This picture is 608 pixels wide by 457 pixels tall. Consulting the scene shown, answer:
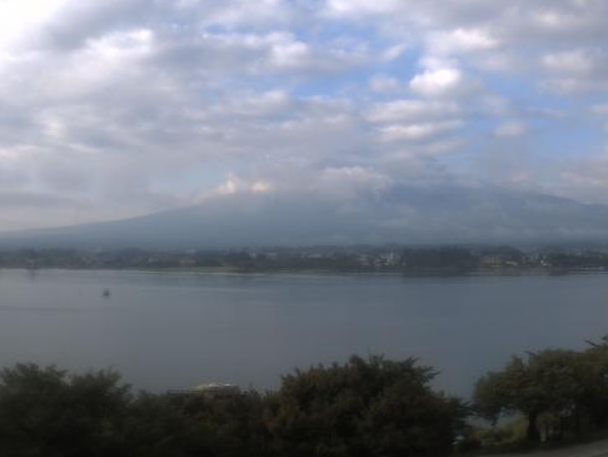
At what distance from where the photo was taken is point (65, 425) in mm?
9021

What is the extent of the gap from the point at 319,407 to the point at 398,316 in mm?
33683

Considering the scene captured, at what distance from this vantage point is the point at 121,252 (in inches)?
2801

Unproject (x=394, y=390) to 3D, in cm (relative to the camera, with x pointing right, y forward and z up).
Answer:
(116, 1062, -206)

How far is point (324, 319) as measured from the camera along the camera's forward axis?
41166 millimetres

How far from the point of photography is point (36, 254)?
55.8 m

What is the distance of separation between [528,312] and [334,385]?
37.0 metres

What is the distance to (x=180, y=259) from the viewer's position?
68555 mm

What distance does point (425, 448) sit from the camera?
10369 mm

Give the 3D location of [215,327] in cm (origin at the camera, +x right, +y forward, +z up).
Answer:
(-405, 3863, -455)

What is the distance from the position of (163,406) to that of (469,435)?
10.1m

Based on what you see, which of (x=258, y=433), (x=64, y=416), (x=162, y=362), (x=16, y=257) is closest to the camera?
(x=64, y=416)

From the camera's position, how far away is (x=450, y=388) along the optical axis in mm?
26221

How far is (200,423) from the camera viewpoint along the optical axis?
10.3 m

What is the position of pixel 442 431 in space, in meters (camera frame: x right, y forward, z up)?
(1.78, 10.72, -2.62)

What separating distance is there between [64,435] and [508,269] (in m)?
60.4

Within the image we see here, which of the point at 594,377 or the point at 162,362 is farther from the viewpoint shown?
the point at 162,362

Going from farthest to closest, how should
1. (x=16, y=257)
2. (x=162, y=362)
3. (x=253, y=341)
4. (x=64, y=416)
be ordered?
1. (x=16, y=257)
2. (x=253, y=341)
3. (x=162, y=362)
4. (x=64, y=416)

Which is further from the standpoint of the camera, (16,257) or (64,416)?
(16,257)

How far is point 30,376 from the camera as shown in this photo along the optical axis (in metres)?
9.53

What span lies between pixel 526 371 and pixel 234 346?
54.3 ft

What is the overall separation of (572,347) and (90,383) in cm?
2941

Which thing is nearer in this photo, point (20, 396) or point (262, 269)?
point (20, 396)
